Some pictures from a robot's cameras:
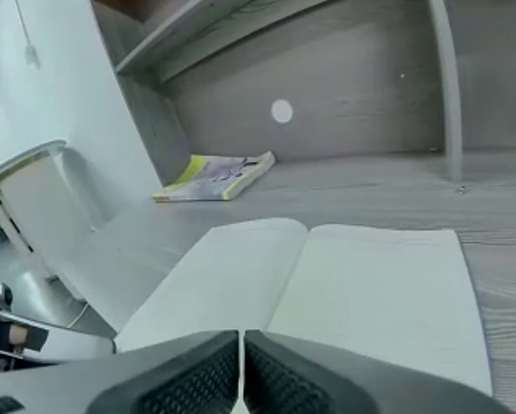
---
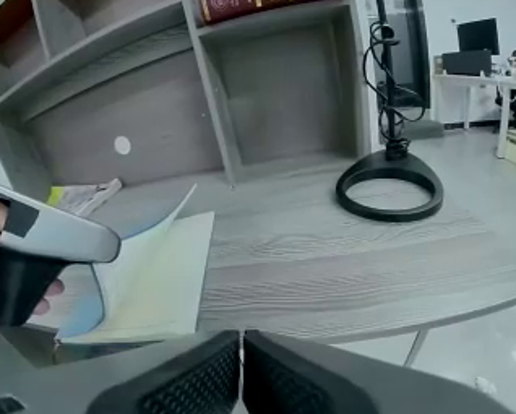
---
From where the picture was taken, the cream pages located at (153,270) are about 0.268 m away.
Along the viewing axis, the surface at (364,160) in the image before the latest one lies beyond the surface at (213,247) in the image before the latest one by 0.126 m.
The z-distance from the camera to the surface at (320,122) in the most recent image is 0.531 m.
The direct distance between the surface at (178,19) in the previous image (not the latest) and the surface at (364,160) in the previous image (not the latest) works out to 0.415 m.
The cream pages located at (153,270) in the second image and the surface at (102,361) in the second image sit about 0.219 m from each other.
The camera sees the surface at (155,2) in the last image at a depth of 0.416 m.
